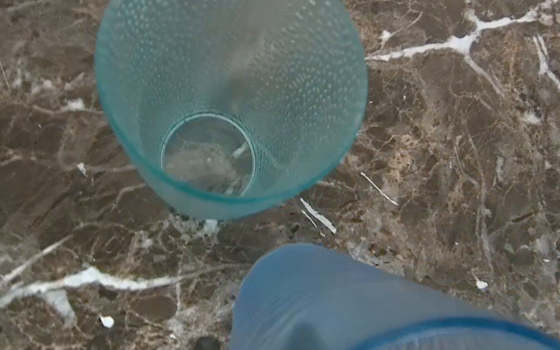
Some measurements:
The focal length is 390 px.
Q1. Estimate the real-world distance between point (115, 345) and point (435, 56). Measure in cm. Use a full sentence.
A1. The distance of point (115, 345) from point (435, 56) is about 25.4 cm.

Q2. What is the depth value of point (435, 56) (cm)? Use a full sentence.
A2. The depth at point (435, 56) is 27.5 cm.

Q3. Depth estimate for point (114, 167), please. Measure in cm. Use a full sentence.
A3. From the lens, point (114, 167) is about 20.6 cm away.

